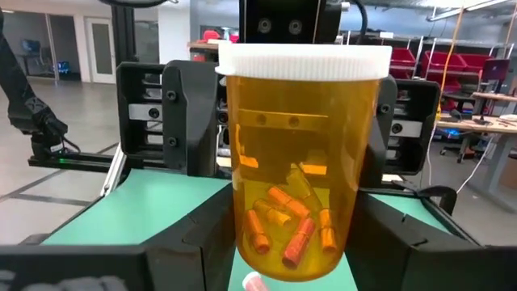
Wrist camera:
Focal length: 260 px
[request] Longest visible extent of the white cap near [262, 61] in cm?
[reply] 4.4 centimetres
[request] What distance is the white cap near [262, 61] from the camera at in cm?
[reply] 6.3 centimetres
